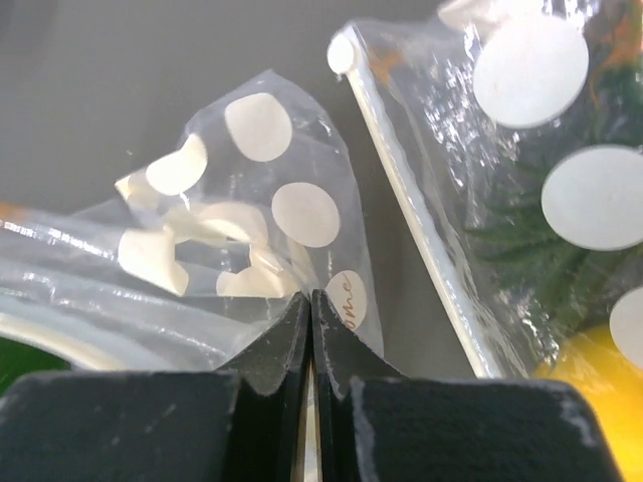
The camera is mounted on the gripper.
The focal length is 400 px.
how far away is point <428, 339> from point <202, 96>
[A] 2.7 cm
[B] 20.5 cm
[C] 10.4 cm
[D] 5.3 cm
B
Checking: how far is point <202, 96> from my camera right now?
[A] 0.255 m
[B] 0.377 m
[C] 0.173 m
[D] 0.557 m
A
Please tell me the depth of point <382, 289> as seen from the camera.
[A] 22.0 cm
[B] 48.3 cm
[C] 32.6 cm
A
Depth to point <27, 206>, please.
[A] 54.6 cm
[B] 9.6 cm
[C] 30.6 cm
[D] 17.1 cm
C
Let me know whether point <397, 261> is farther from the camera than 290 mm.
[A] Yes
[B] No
B
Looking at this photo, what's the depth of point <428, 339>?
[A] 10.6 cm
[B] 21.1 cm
B
